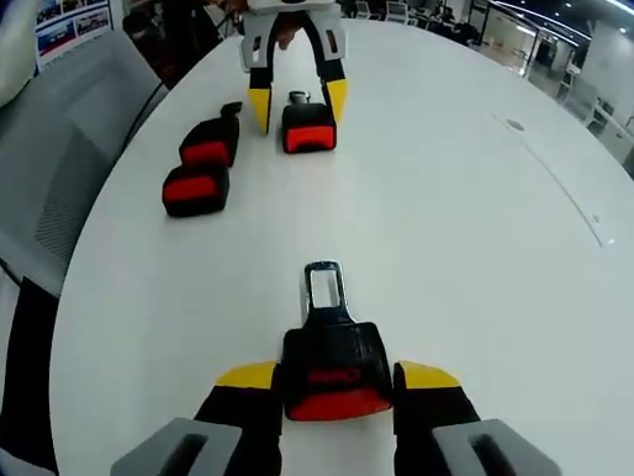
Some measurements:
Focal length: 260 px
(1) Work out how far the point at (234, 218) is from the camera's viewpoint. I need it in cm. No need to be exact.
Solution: 19
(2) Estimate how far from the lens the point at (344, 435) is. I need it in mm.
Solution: 104
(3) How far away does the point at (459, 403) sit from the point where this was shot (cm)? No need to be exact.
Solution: 6
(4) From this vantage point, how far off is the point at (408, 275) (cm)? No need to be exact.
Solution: 16
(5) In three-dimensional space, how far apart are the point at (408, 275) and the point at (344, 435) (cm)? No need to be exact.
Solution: 11
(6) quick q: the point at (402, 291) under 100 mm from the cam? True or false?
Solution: False.
